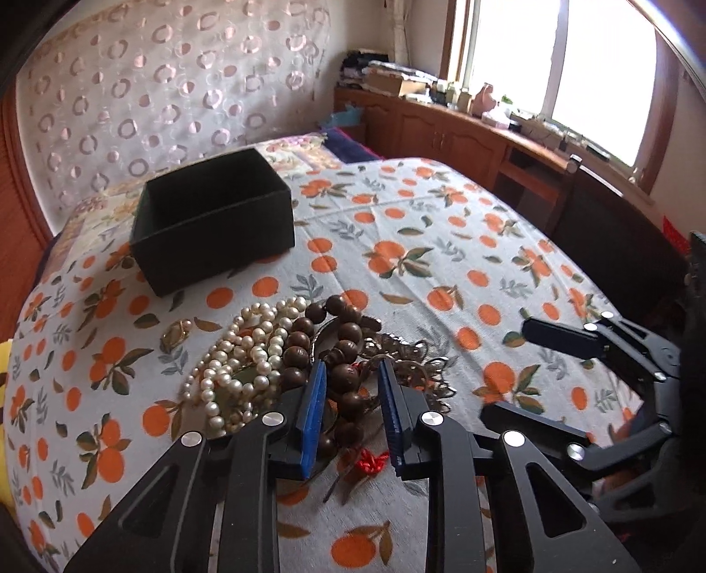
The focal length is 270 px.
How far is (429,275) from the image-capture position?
0.715 feet

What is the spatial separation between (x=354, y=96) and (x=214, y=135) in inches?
42.03

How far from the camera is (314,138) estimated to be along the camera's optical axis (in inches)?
47.63

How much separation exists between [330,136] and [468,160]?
717 mm

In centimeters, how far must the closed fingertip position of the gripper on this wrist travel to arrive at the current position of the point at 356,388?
0.9

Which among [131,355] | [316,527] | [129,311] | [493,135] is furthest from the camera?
[493,135]

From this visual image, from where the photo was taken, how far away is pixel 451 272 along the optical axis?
22.3 centimetres

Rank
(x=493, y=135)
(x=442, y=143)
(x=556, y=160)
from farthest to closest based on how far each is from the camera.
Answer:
(x=442, y=143), (x=493, y=135), (x=556, y=160)

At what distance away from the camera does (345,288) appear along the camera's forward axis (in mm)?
201

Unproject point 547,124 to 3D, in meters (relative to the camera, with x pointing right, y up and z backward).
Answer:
(1.084, 0.975, -0.974)

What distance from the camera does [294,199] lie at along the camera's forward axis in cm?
28.0

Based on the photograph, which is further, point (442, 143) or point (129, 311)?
point (442, 143)

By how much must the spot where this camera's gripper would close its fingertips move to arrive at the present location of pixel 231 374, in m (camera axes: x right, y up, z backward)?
(-0.065, -0.006, -0.002)

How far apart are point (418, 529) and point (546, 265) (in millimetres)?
284

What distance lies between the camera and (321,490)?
11.2 cm

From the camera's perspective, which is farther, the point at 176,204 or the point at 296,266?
the point at 176,204

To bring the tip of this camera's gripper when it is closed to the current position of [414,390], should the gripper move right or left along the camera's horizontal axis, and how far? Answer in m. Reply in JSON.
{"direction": "right", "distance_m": 0.023}

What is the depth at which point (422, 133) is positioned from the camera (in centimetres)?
132.0

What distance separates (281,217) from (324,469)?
0.562ft

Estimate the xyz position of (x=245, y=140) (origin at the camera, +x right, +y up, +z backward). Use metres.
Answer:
(-0.815, 1.206, -1.685)

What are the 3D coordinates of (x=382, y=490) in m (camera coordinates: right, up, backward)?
(0.015, -0.098, -0.114)

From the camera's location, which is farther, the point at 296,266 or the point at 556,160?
the point at 556,160

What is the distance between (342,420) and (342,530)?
0.061 meters

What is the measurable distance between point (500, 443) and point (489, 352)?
4.87 inches

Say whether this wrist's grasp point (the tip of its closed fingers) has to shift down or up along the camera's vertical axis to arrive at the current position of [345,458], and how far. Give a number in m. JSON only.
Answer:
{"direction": "down", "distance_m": 0.048}

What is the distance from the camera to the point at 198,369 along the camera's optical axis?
0.479 feet

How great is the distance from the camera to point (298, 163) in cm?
99.1
